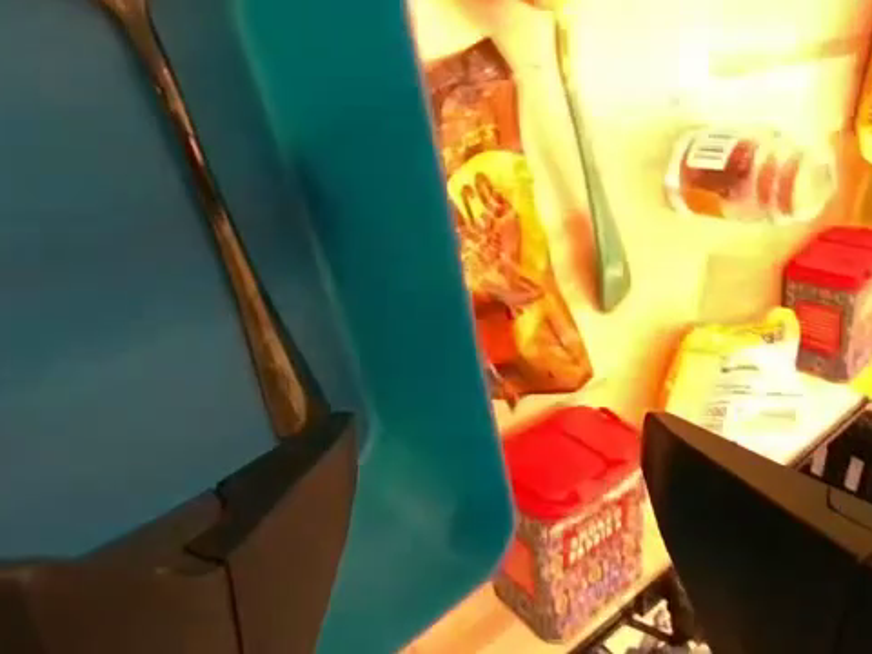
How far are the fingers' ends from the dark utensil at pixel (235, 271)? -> 95 mm
